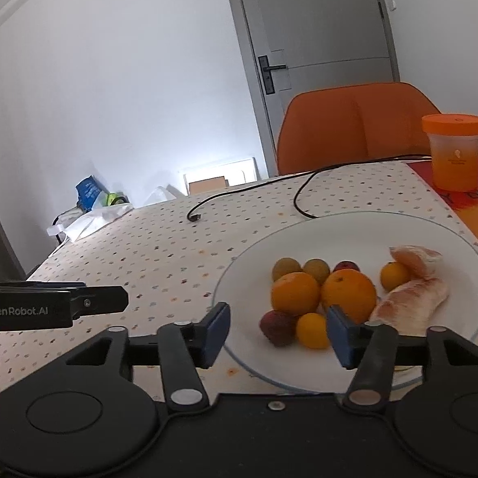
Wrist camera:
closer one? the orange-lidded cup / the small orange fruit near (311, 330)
the small orange fruit
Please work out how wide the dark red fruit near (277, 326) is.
roughly 2.6 centimeters
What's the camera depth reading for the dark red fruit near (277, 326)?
roughly 20.2 centimeters
